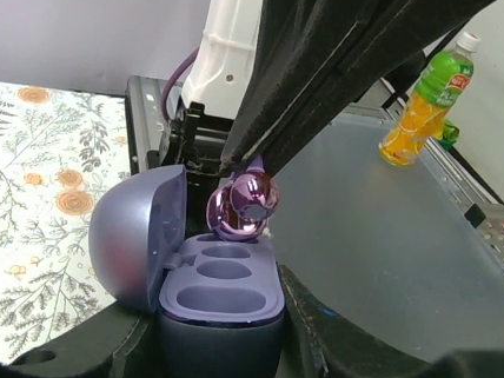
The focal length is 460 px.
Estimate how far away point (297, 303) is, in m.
0.105
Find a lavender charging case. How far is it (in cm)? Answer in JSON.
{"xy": [212, 292], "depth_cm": 10.0}
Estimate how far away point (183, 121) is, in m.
0.427
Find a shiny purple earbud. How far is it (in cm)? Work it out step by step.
Pixel: (254, 193)
Edges: (237, 211), (273, 177)
Size in pixels = √((273 - 237)² + (211 - 177)²) = 50 px
Physical size ≈ 1.3 cm
Distance from the camera = focal length · physical size / size in pixels = 460 · 1.3 / 50 = 12.0 cm
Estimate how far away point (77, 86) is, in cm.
70.7
